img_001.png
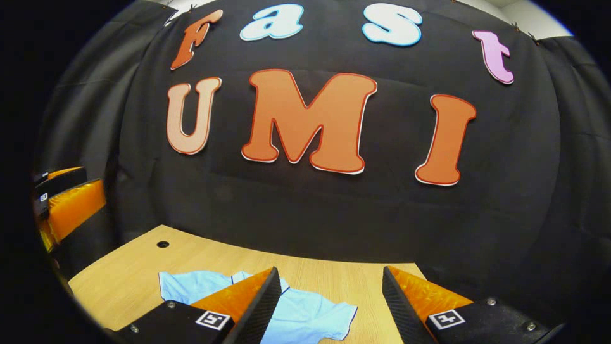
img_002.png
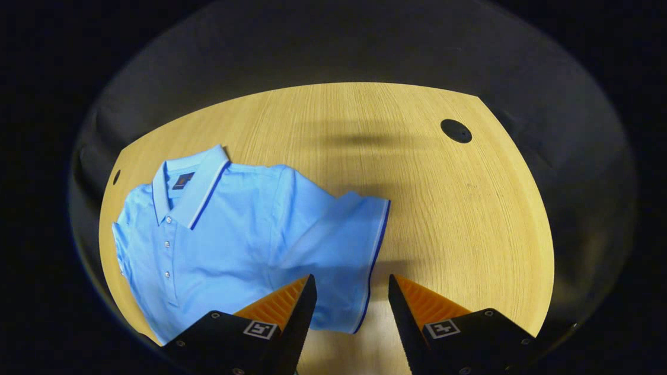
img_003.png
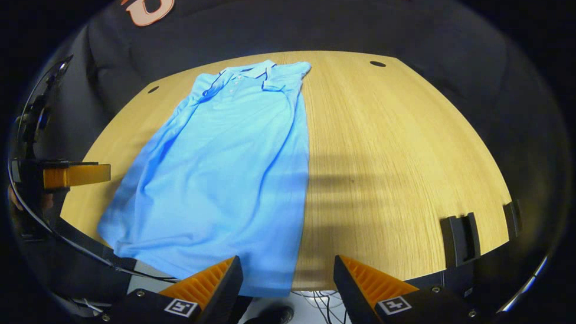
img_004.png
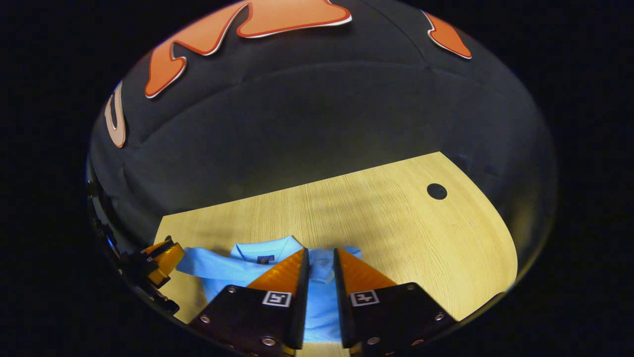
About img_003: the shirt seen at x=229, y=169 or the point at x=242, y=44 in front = shirt seen at x=229, y=169
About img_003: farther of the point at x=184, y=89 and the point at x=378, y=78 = point at x=184, y=89
